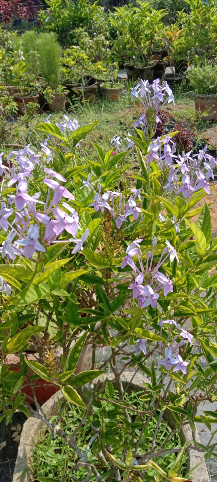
Operator: Quick check: width of the pale purple flower seen at [31, 241], in m? Answer in JSON.
Robot: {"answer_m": 0.033}
Operator: What's the grasp width for the purple flower cluster seen at [148, 273], in m? Answer in JSON.
Robot: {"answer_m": 0.078}
